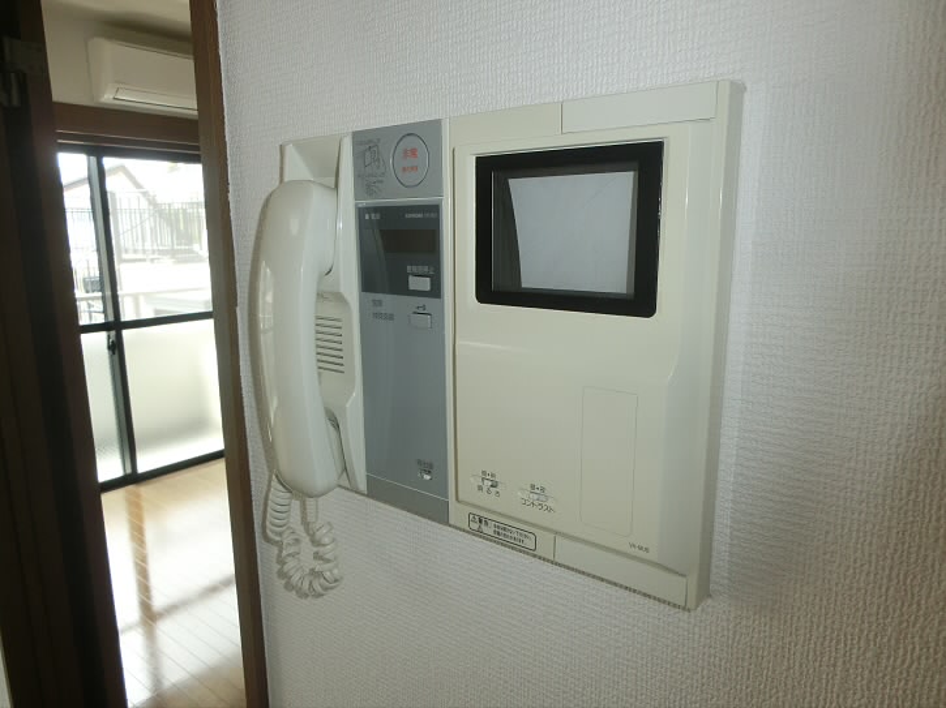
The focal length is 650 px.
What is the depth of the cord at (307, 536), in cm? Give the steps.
Endpoints: (271, 474), (320, 598)
True span ≈ 9.5 cm
Span in pixels = sqrt((320 - 271)^2 + (598 - 474)^2) = 133 px
Distance from the camera = focal length * true span / span in pixels = 650 * 9.5 / 133 = 46.4 cm
